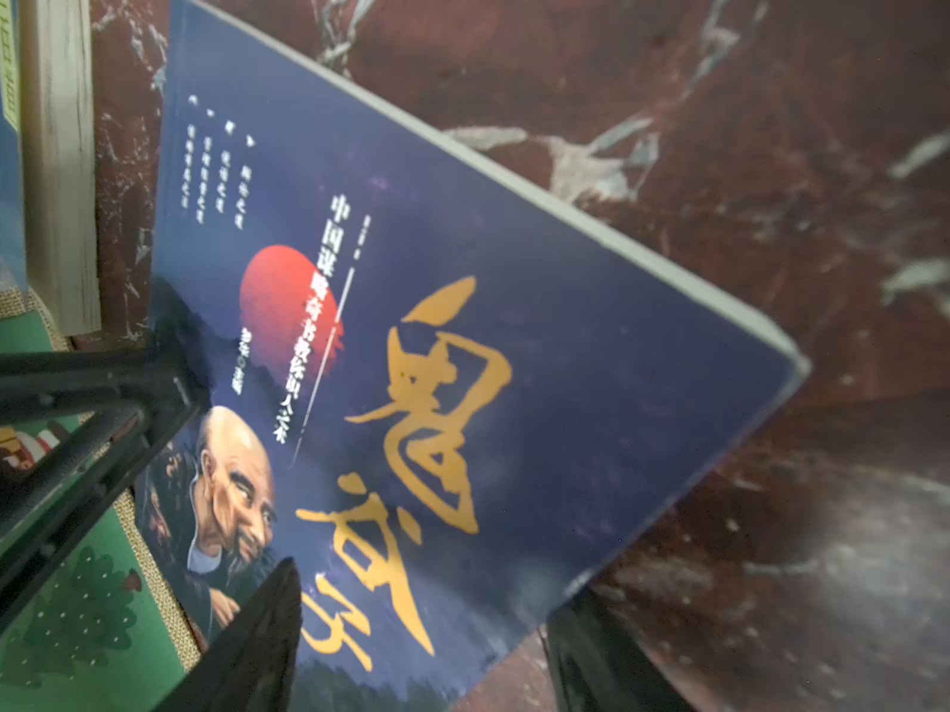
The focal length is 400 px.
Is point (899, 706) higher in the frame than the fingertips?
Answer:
No.
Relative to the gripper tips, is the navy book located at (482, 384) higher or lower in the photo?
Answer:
In the photo, the navy book located at (482, 384) appears higher than the gripper tips.
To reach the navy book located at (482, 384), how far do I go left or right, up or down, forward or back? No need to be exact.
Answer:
1 cm to the right, 5 cm up and 1 cm forward to get there.
